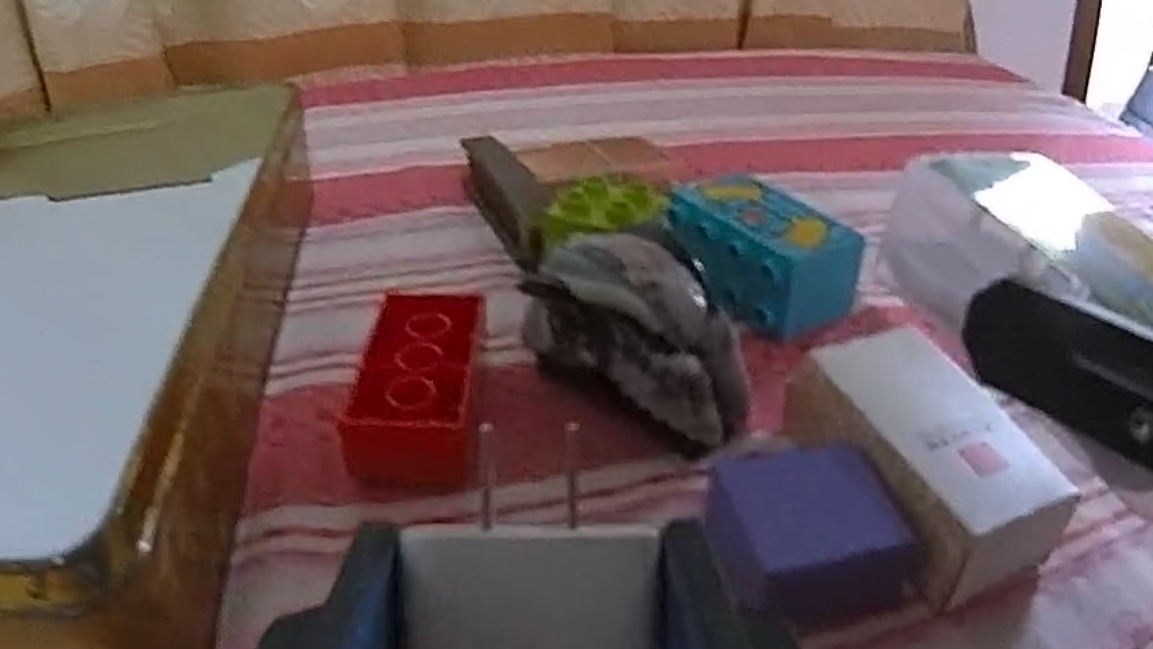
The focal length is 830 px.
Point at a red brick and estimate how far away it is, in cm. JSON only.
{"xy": [413, 387], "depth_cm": 21.3}
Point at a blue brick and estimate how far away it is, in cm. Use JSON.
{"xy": [766, 252], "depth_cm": 25.8}
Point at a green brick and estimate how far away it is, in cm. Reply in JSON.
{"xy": [599, 205], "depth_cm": 26.4}
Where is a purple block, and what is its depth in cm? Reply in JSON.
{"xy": [807, 534], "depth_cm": 16.8}
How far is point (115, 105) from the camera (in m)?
0.35
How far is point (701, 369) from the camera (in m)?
0.20
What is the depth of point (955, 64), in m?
0.61
